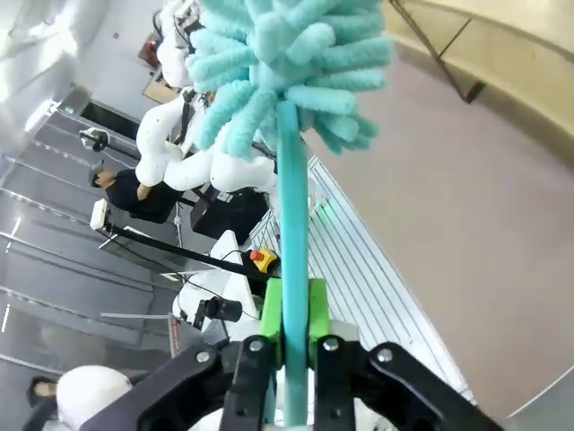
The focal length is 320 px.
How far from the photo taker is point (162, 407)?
0.258 ft

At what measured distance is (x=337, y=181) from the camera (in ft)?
3.038

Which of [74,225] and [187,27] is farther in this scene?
[74,225]

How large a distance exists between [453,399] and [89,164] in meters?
5.127

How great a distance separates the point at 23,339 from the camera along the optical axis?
200.6 centimetres

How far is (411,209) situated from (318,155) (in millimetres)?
414

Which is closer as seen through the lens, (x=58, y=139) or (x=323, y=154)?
(x=323, y=154)

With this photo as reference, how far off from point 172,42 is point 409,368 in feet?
3.281

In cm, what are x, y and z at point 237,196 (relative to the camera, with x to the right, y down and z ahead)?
(-39.9, -20.7, 256.8)

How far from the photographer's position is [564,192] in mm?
439

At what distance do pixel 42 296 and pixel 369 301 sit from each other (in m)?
3.053

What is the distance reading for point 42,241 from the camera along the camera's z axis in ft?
9.080

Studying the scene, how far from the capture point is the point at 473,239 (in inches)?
22.47

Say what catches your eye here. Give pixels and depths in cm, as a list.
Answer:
- fluffy teal duster (287, 62): 10.3 cm
- shelves (501, 46): 44.6 cm

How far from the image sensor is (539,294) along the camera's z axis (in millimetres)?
434

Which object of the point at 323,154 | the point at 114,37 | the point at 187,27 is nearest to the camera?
the point at 187,27

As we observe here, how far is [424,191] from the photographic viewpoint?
2.280 feet

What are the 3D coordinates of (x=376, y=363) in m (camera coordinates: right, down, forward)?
(0.028, 0.044, 0.092)
